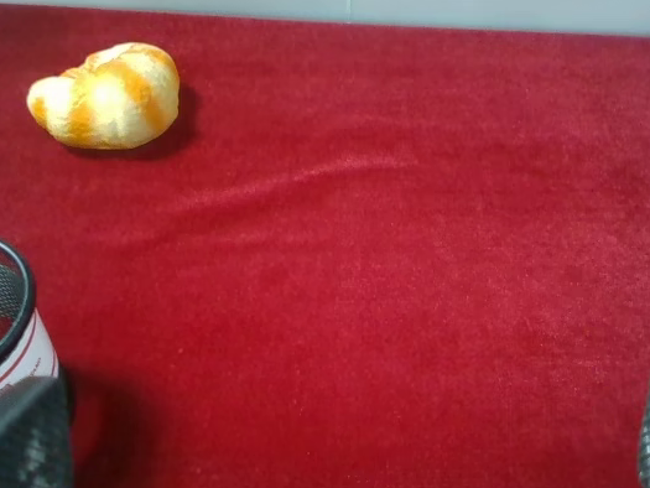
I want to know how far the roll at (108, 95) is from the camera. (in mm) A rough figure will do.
523
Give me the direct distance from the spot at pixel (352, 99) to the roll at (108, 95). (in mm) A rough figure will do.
186
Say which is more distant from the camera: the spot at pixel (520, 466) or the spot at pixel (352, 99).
spot at pixel (352, 99)
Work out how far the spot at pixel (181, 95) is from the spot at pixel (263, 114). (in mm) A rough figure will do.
70
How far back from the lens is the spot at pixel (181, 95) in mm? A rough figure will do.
593
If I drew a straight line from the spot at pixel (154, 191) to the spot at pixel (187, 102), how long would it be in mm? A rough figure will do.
99
